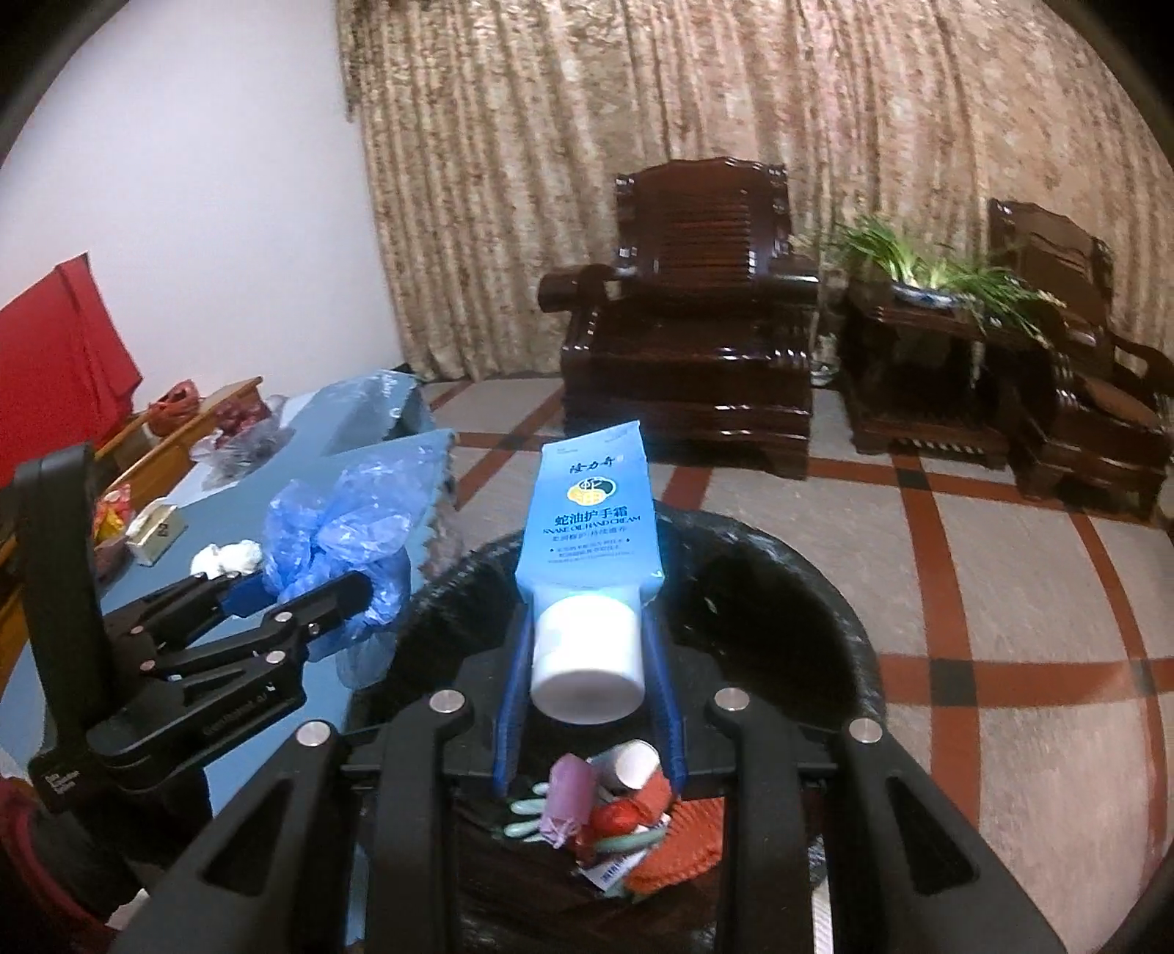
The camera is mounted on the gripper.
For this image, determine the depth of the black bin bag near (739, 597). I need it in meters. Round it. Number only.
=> 0.33
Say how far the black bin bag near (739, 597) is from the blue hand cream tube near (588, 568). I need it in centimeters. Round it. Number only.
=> 23
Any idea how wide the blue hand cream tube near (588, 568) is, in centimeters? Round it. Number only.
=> 4
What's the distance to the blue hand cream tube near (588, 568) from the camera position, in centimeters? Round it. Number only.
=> 13
